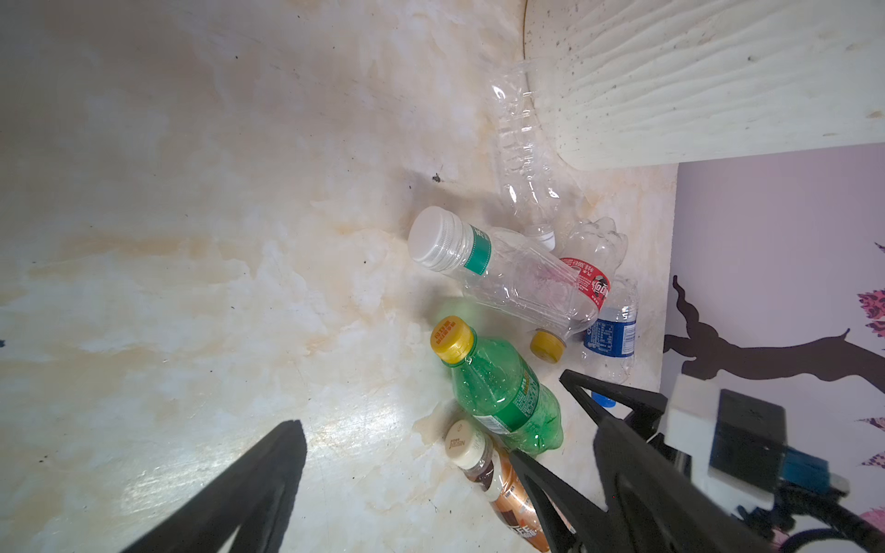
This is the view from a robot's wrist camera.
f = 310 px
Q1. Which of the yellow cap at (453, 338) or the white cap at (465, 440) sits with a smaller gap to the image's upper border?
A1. The yellow cap

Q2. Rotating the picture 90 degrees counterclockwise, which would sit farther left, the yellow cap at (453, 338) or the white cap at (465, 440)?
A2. The yellow cap

